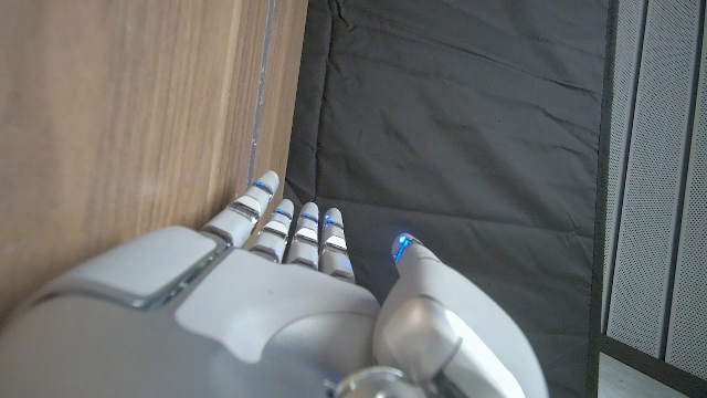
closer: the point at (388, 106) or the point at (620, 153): The point at (388, 106).
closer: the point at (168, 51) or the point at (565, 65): The point at (168, 51).
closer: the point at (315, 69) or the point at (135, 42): The point at (135, 42).
